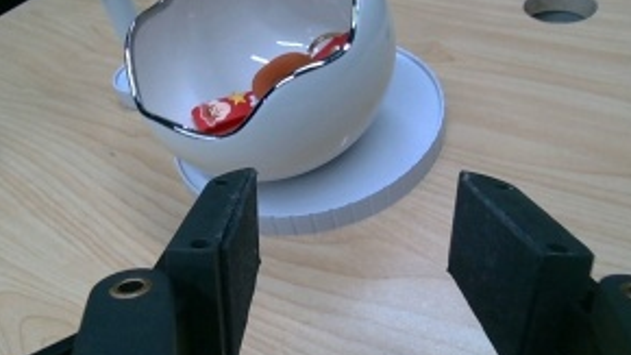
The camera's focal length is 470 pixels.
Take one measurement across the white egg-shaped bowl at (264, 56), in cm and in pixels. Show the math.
Real span ≈ 13.2 cm
Endpoints: (132, 85), (391, 29)
Span in the image = sqrt((391 - 132)^2 + (85 - 29)^2) = 265 px
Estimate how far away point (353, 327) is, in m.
0.208
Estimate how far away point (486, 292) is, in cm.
9.0
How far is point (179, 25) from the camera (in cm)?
26.7
